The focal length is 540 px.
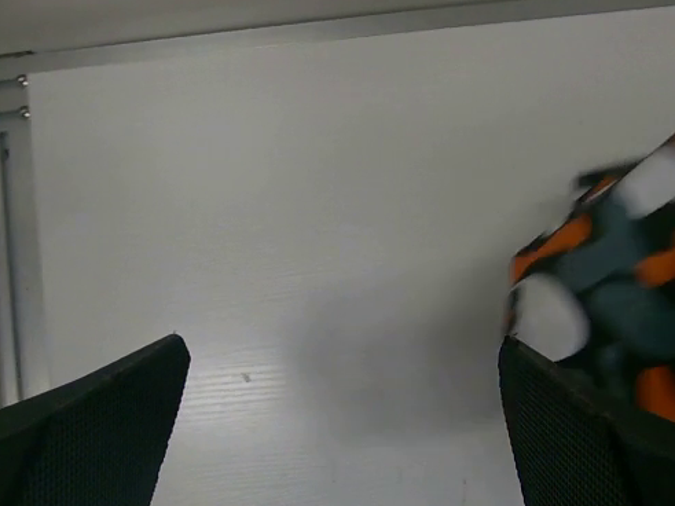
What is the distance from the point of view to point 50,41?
47.1cm

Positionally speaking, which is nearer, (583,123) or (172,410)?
(172,410)

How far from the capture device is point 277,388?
0.433 meters

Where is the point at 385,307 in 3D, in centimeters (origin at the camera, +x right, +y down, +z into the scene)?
(4.0, 4.5, 44.6)

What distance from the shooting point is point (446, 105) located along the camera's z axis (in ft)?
1.564

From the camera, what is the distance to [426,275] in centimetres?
45.0

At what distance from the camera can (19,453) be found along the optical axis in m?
0.078

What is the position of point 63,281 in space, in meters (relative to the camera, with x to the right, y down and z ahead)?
(-0.222, 0.023, 0.446)

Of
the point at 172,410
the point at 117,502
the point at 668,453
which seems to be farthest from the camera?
the point at 172,410

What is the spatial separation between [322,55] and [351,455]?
34.0 centimetres

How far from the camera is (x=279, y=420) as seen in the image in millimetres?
428

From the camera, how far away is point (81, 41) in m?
0.478

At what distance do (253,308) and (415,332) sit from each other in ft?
0.442

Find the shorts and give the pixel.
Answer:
(671, 294)

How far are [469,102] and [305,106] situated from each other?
0.143 metres

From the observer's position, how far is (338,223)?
18.00 inches

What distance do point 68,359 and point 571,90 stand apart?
1.595ft

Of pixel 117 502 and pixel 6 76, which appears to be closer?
pixel 117 502
